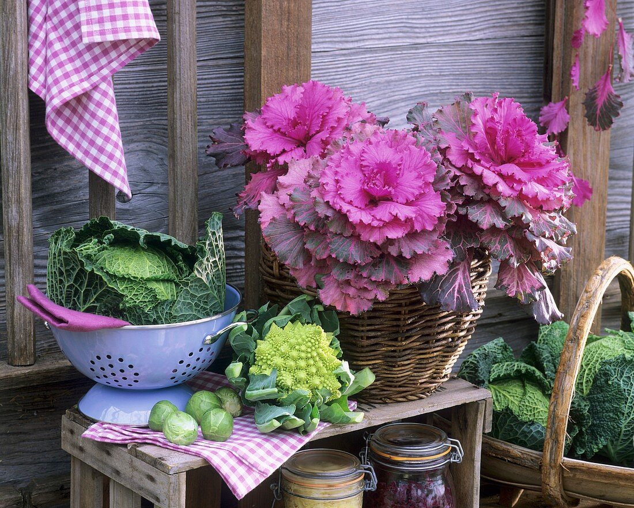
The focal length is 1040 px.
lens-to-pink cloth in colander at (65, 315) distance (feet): 4.1
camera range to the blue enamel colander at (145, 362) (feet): 4.3
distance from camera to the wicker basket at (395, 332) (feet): 4.6
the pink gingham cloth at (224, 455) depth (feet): 4.1
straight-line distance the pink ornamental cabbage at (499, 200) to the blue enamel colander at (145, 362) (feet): 1.6
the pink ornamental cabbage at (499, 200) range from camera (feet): 4.4
